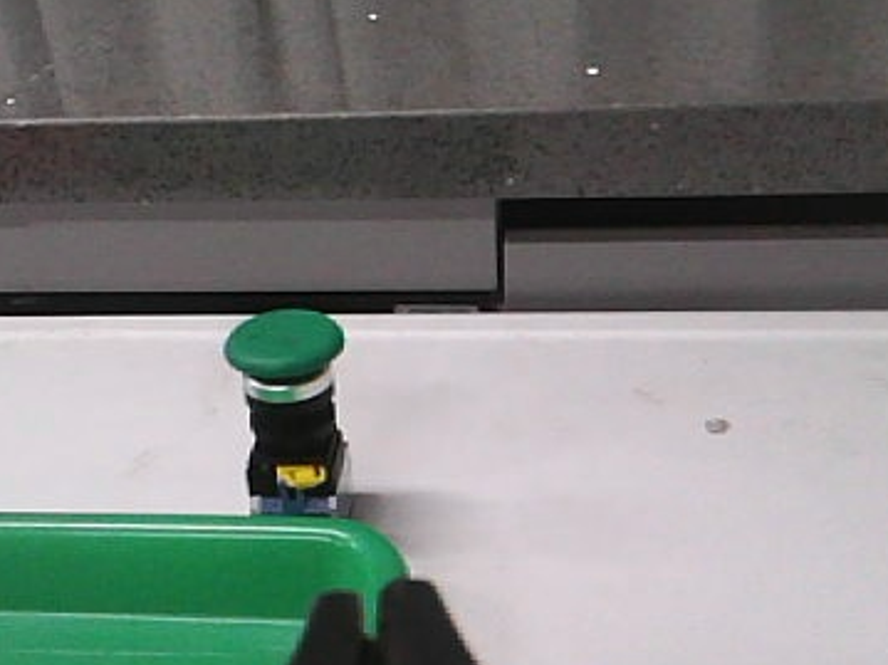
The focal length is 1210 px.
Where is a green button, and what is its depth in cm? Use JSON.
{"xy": [285, 344], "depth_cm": 38.5}
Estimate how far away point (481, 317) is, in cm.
55.6
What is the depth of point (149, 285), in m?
0.584
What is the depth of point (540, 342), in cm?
53.1
